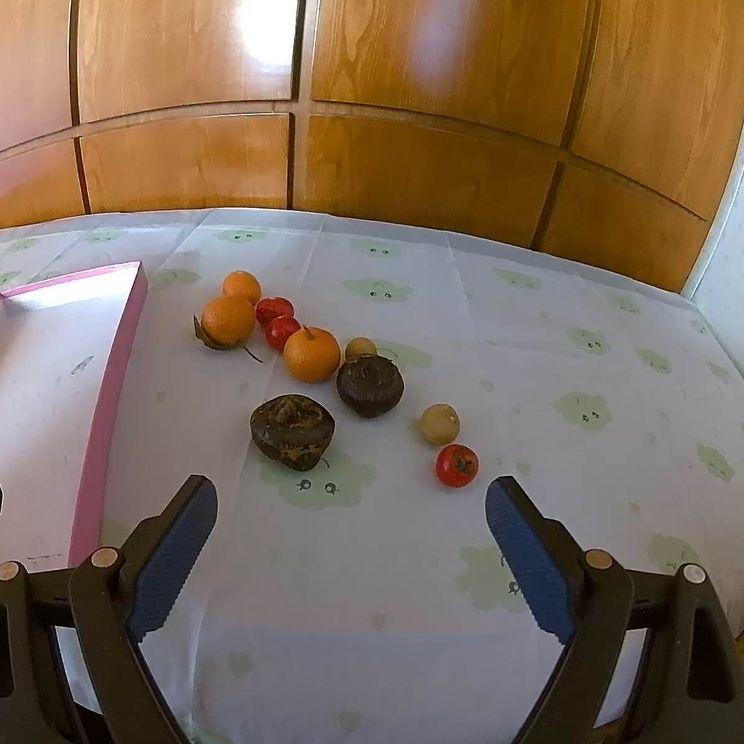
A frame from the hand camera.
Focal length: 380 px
Which of the red tomato at pixel column 273, row 306 or the small red tomato-like fruit at pixel column 456, row 465 survives longer if the picture is cropped downward from its top?
=> the small red tomato-like fruit
If this photo were mirrored horizontally, would the red tomato at pixel column 273, row 306 appear to the left or right of the small red tomato-like fruit at pixel column 456, row 465?
=> right
After applying np.flipud to the image, which would appear lower, the small red tomato-like fruit at pixel column 456, row 465 or the red tomato at pixel column 273, row 306?
=> the red tomato
